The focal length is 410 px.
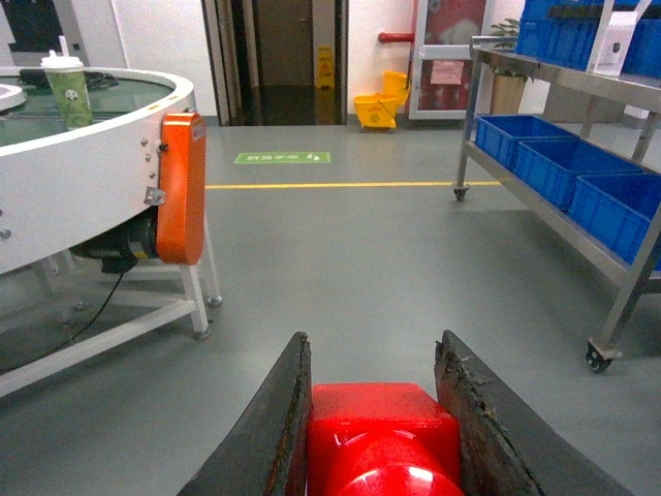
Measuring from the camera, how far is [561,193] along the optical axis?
64.24 inches

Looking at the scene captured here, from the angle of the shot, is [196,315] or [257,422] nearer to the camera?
[257,422]

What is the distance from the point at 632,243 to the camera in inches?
51.06

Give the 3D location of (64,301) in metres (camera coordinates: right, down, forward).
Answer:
(-0.997, 0.157, 1.523)

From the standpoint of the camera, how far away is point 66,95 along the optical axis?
3.366 ft

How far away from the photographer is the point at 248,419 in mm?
70

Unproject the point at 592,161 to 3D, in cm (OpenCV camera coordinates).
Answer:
(118.9, -45.0, 191.3)

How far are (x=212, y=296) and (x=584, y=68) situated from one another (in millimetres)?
1743

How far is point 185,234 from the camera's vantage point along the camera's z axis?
3.863ft

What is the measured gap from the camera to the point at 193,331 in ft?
5.28

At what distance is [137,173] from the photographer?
1.09 meters

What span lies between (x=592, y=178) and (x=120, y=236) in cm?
165.7

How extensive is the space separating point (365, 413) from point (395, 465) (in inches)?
0.54

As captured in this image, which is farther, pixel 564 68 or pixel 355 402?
pixel 564 68

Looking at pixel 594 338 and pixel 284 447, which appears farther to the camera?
pixel 594 338

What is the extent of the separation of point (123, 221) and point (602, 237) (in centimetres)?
151.3

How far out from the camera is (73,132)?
936mm

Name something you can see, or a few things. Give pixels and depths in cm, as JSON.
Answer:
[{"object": "red block", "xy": [381, 439], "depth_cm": 7.6}, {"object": "shelf", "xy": [566, 73], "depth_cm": 153.1}]
